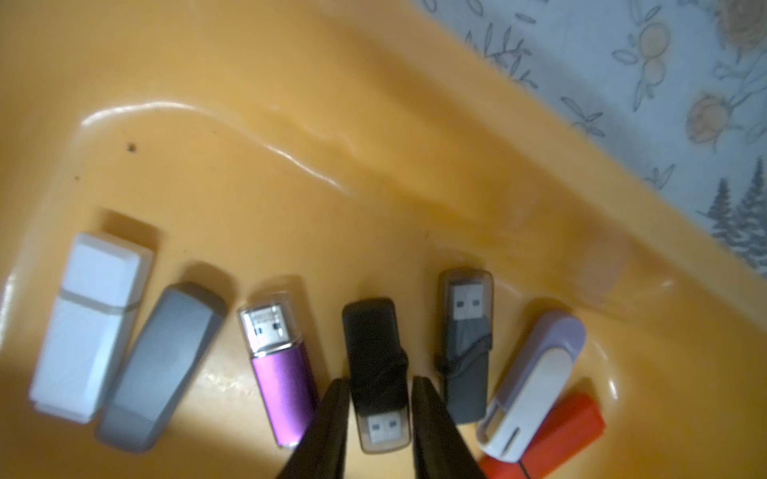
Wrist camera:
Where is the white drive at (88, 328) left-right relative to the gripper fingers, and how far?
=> Left 8.6 centimetres
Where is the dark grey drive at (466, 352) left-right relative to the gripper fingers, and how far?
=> Right 3.0 centimetres
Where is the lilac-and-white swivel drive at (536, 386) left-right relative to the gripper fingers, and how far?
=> Right 5.8 centimetres
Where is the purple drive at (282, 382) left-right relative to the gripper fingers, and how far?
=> Left 3.3 centimetres
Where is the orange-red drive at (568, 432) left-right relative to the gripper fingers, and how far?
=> Right 7.7 centimetres
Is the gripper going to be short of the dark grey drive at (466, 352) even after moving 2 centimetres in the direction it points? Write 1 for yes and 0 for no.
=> 0
